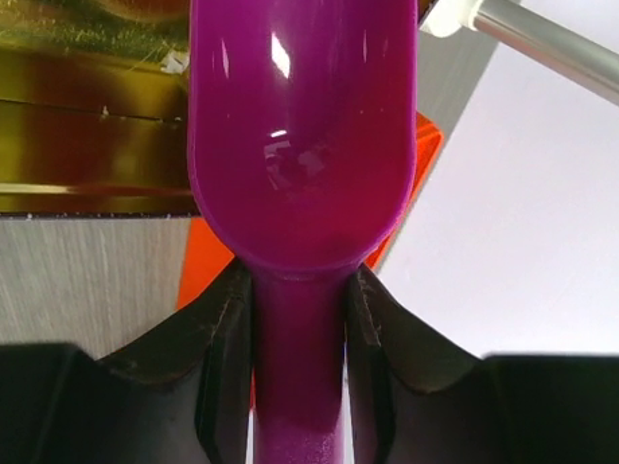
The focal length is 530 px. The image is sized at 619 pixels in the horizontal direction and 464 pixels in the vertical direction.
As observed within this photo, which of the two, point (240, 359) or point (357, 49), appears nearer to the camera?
point (240, 359)

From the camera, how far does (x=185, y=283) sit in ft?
1.260

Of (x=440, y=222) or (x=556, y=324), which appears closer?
(x=556, y=324)

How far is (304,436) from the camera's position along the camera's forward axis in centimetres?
12.7

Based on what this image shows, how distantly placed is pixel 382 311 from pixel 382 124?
5.4cm

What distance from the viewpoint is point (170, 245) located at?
1.138 ft

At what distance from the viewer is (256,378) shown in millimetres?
129

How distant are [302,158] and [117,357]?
0.076m

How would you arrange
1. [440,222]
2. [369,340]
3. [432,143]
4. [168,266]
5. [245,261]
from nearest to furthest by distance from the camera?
[369,340]
[245,261]
[168,266]
[432,143]
[440,222]

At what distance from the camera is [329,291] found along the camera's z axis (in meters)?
0.126

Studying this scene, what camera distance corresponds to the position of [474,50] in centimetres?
47.8

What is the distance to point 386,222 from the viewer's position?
0.129 metres

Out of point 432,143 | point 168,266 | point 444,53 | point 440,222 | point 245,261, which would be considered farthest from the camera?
point 440,222

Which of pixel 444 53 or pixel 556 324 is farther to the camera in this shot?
pixel 556 324

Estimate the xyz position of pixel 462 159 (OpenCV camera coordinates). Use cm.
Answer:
(17.6, -8.4, 60.1)

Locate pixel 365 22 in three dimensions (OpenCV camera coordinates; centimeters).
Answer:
(1.4, -5.3, 13.1)

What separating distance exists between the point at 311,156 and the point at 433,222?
556 millimetres

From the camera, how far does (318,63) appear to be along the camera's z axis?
133 millimetres

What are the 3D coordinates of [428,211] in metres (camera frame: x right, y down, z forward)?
(0.151, -0.026, 0.669)

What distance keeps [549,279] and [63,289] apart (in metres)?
0.499

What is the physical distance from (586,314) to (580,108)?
0.228 m

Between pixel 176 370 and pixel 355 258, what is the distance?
2.50 inches

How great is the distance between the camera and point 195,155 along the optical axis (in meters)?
0.127
